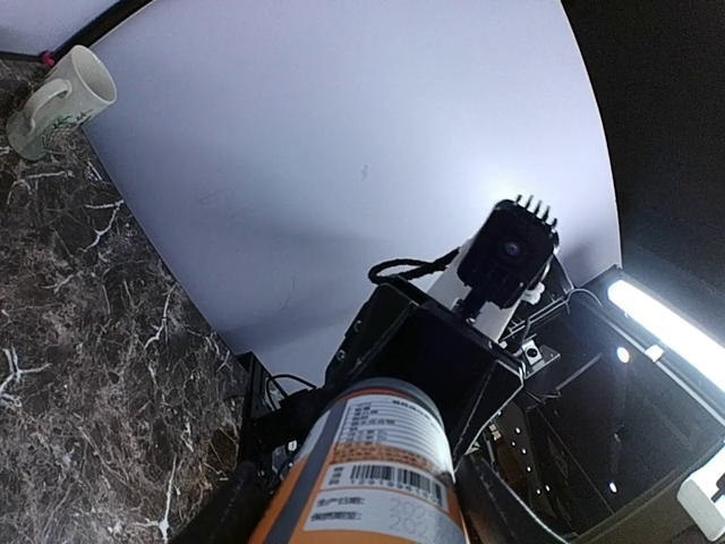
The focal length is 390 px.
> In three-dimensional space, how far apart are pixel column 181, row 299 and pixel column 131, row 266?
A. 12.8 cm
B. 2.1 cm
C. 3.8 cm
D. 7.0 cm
A
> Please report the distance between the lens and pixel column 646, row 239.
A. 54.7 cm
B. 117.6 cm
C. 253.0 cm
C
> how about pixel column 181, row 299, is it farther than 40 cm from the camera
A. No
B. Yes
B
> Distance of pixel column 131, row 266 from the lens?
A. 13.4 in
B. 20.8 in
B
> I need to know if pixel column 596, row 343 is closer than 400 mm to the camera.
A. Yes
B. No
B
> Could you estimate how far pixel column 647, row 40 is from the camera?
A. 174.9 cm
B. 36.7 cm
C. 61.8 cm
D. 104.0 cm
A
